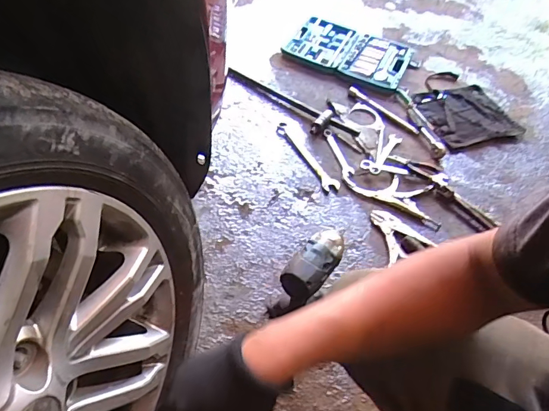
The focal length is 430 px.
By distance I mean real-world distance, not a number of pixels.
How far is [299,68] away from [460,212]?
0.65 metres

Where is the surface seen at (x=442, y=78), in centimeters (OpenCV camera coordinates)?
(53.1, -40.1, 143.2)

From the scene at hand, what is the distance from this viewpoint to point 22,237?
30.9cm

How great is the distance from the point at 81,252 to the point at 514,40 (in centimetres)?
172.4

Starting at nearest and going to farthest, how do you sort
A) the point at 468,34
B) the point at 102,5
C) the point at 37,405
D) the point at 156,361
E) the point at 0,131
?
the point at 0,131, the point at 37,405, the point at 102,5, the point at 156,361, the point at 468,34

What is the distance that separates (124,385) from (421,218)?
31.38 inches

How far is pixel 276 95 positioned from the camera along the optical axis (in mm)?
1284

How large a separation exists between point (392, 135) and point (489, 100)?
0.39 metres

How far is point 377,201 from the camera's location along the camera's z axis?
3.481ft

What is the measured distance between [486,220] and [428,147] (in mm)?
255

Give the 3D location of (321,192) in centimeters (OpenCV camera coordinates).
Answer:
(11.5, -3.0, 106.9)

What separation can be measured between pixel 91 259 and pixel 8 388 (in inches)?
4.72

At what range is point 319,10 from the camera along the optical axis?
1.80m

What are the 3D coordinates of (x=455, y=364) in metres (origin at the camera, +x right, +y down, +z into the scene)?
(0.176, 0.155, 0.416)

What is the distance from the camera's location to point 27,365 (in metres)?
0.36

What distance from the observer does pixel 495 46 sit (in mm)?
1574

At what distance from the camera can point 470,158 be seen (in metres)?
1.21

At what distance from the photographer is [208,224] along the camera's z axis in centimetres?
96.9

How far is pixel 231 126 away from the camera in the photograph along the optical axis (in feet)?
3.92

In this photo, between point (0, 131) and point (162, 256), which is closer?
point (0, 131)

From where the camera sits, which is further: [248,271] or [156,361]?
[248,271]

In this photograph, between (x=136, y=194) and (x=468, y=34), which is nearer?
(x=136, y=194)

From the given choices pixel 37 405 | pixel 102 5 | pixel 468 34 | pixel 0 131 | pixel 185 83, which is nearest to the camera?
pixel 0 131
